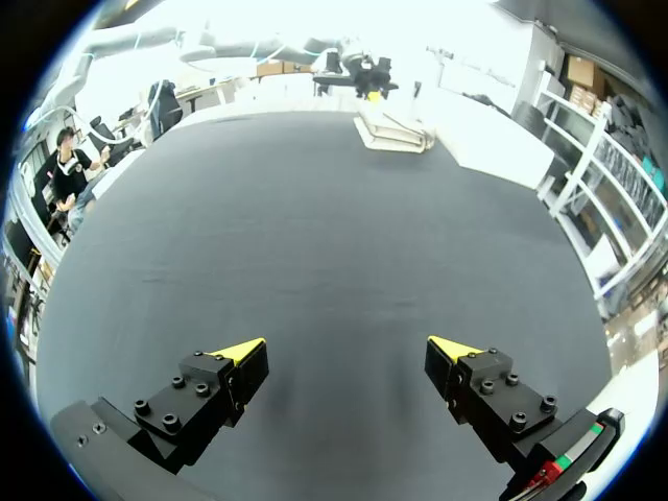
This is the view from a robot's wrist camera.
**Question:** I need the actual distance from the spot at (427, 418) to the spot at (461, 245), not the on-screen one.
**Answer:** 22.8 cm.

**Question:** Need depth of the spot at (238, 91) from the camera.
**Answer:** 171.6 cm.

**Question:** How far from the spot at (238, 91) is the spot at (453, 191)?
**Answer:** 260.7 cm.

